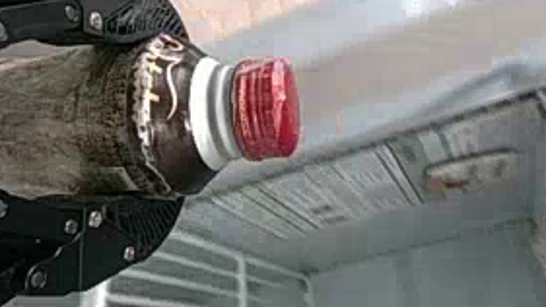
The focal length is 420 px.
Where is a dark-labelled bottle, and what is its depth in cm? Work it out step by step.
Pixel: (96, 121)
Edges: (133, 47), (133, 191)
Size in the image = 191 - 47 = 144 px
True size ≈ 4.7 cm
Depth = focal length × true size / size in the image = 420 × 4.7 / 144 = 13.7 cm
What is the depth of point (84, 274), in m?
0.119
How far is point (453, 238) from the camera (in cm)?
50.0
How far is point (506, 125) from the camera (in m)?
0.277
